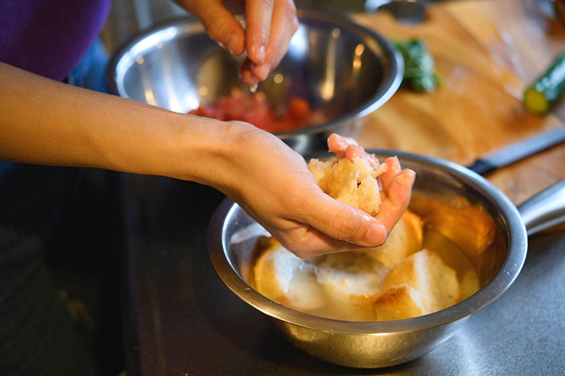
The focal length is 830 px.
Whats the length of the large metal mixing bowl located at (303, 71)
(A) 29 centimetres
(B) 61 centimetres
-> (A)
Which sits further from the lens, the large metal mixing bowl located at (303, 71) or the white bread located at (421, 287)?
(A) the white bread
(B) the large metal mixing bowl
-> (B)
